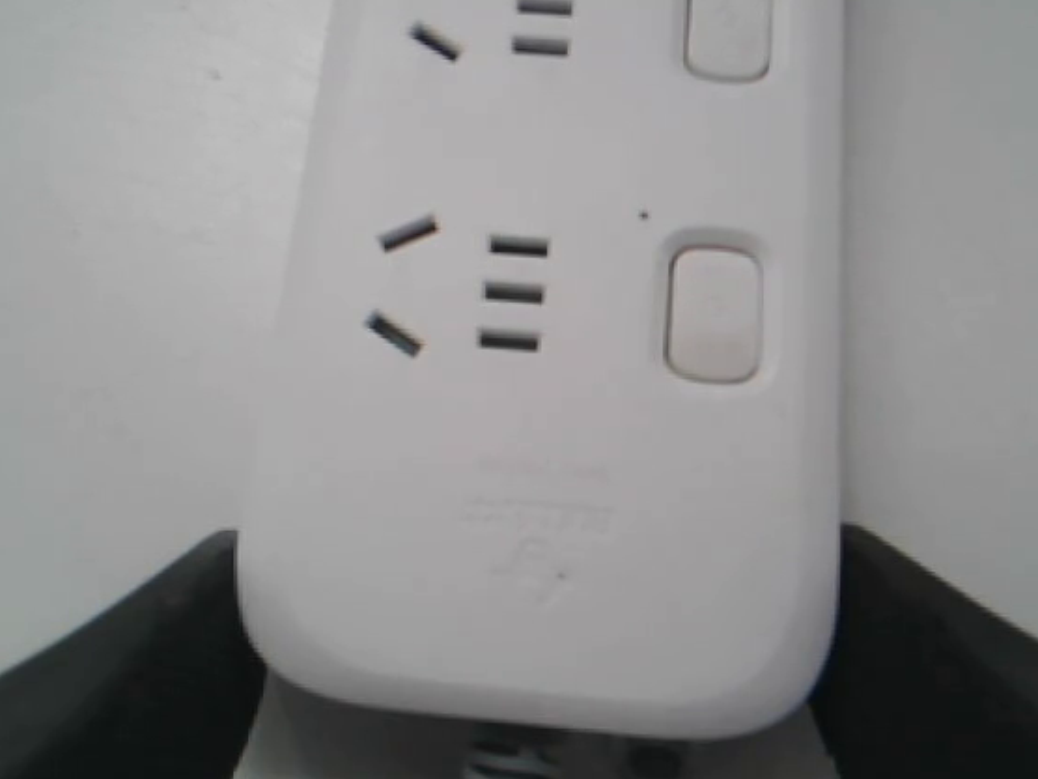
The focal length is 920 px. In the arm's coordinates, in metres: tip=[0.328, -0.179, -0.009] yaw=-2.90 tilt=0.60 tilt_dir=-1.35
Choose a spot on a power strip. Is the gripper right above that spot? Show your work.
Power strip: pixel (546, 479)
Going straight down, the gripper lands at: (541, 631)
Offset right in the image ≈ -0.001 m
Offset up in the image ≈ 0.018 m
Image right, in the arm's axes = (cos(yaw), sin(yaw)) = (cos(-2.90), sin(-2.90)) = (-0.971, -0.239)
Image up, in the arm's axes = (-sin(yaw), cos(yaw)) = (0.239, -0.971)
Move = offset right * image right + offset up * image up = -0.001 * (-0.971, -0.239) + 0.018 * (0.239, -0.971) = (0.005, -0.017) m
New position = tip + move = (0.328, -0.179) + (0.005, -0.017) = (0.333, -0.196) m
Distance to move = sqrt(0.005^2 + (-0.017)^2) = 0.018 m
Lined up (within 0.02 m)? 0.018 < 0.02, so yes
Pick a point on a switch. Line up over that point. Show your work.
Switch: pixel (712, 344)
Going straight down, the gripper lands at: (541, 631)
Offset right in the image ≈ 0.020 m
Offset up in the image ≈ 0.035 m
Image right, in the arm's axes = (cos(yaw), sin(yaw)) = (cos(-2.90), sin(-2.90)) = (-0.971, -0.239)
Image up, in the arm's axes = (-sin(yaw), cos(yaw)) = (0.239, -0.971)
Move = offset right * image right + offset up * image up = 0.020 * (-0.971, -0.239) + 0.035 * (0.239, -0.971) = (-0.011, -0.039) m
New position = tip + move = (0.328, -0.179) + (-0.011, -0.039) = (0.317, -0.218) m
Distance to move = sqrt((-0.011)^2 + (-0.039)^2) = 0.041 m
Lined up already (within 0.02 m)? 0.041 >= 0.02, so no
